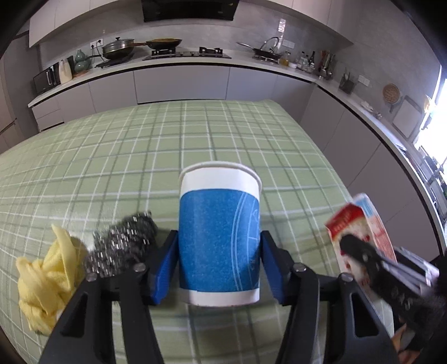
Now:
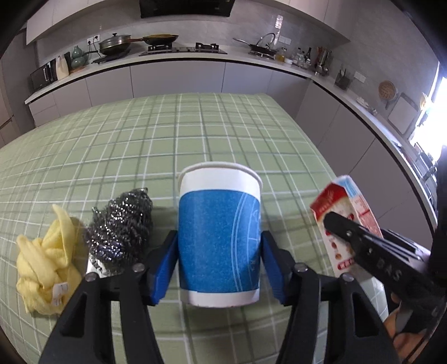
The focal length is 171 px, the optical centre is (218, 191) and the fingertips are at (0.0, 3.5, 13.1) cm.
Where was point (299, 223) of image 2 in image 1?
[311, 244]
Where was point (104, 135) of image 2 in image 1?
[106, 146]
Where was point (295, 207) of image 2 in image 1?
[307, 226]
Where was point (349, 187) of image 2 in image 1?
[366, 206]
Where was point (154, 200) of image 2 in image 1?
[158, 221]
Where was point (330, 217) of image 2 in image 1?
[347, 239]
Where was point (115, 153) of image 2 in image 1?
[117, 166]
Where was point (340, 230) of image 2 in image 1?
[356, 253]
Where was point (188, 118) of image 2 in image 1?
[194, 128]
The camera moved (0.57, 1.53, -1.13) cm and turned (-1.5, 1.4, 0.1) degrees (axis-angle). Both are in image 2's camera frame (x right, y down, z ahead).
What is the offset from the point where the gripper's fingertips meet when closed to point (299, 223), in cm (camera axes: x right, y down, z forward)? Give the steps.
In image 1: (311, 244)
Lens distortion: too large to triangulate
Depth ~ 16.5 cm
Right of the camera ~ 8.5 cm
Down from the camera ~ 3.4 cm
From the fingertips = (right, down, depth) - fingertips = (8.5, 3.4, 16.5) - (0.0, 3.5, 13.1) = (8.5, -0.1, 3.4) cm
Would the fingertips close on that exact spot? no
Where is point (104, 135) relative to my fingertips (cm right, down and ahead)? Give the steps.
In image 1: (106, 146)
Lens distortion: too large to triangulate
Depth ~ 21.3 cm
Right of the camera ~ -17.9 cm
Down from the camera ~ -8.7 cm
From the fingertips = (right, down, depth) - fingertips = (-17.9, -8.7, 21.3) - (0.0, 3.5, 13.1) = (-17.9, -12.2, 8.2) cm
Would the fingertips close on that exact spot? no
